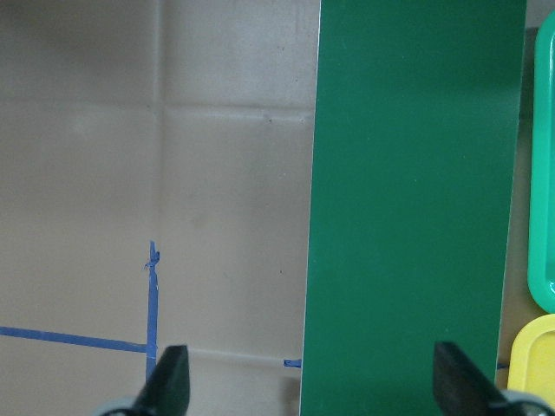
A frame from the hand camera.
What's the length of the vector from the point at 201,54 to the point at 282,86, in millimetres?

85 mm.

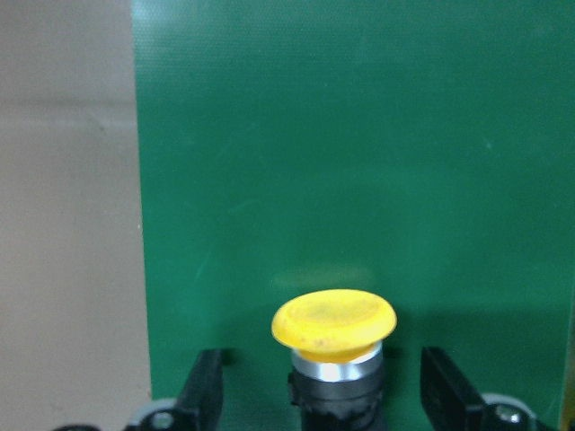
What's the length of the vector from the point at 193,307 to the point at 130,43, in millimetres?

134 mm.

